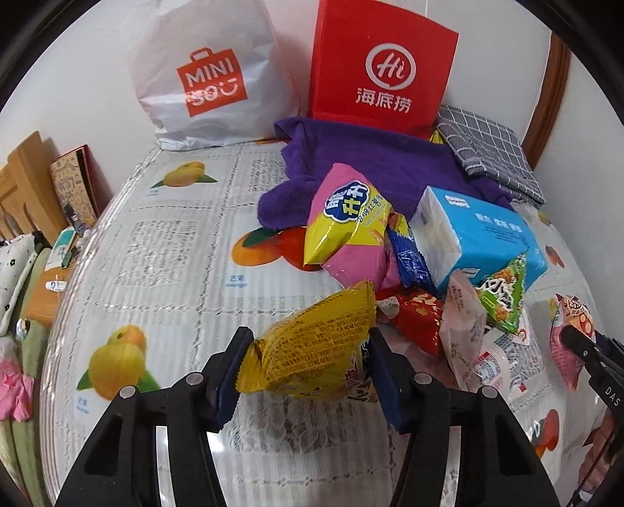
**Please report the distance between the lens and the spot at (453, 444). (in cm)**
11.0

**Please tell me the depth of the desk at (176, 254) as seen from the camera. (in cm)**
18.8

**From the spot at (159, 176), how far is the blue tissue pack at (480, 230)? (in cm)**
37.1

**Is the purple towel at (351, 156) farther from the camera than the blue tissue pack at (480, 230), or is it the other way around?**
purple towel

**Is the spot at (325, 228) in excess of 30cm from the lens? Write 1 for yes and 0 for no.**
0

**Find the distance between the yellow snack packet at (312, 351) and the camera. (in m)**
0.092

